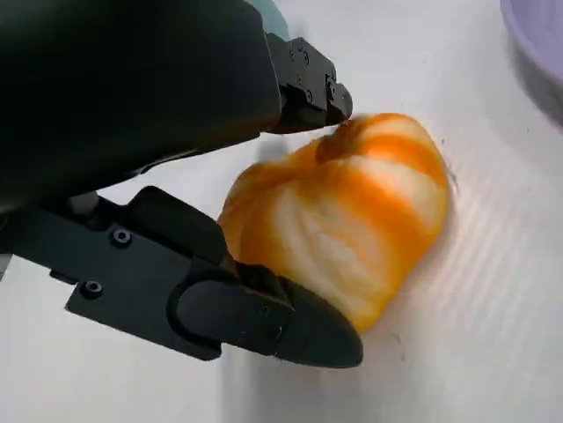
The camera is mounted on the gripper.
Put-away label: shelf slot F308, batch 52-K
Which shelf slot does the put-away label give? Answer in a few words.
Slot F308
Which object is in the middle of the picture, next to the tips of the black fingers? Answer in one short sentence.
It looks like a bread roll.
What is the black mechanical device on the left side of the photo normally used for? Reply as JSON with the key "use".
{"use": "gripping and picking up objects"}
Which is farther out, the bread at column 348, row 217 or point column 486, row 182?
point column 486, row 182
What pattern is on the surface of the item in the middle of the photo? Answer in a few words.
Orange and white stripes
